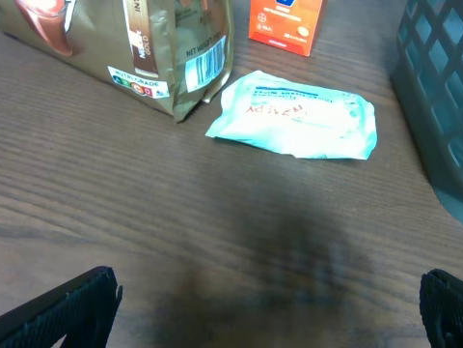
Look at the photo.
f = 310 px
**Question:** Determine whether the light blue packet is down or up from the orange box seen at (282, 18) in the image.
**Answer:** down

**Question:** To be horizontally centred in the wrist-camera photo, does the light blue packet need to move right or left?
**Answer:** left

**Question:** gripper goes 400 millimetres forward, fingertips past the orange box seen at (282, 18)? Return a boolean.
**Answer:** true

